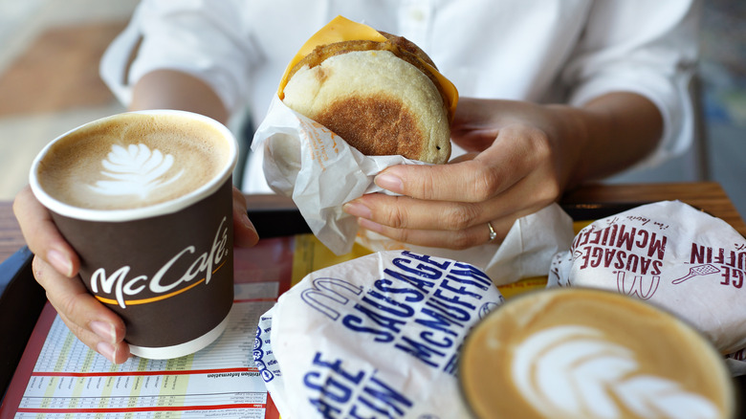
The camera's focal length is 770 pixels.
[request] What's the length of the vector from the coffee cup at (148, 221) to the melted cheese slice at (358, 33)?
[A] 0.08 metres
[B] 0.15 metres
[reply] B
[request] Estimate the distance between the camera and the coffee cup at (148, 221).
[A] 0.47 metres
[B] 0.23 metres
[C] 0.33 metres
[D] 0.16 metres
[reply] C
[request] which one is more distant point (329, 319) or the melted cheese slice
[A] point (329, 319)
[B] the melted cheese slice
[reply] B
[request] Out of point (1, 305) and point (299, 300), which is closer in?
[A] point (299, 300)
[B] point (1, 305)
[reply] A
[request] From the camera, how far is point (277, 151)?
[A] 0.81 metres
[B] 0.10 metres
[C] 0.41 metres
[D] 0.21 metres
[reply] C
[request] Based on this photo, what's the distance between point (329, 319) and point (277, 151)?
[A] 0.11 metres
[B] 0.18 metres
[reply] A
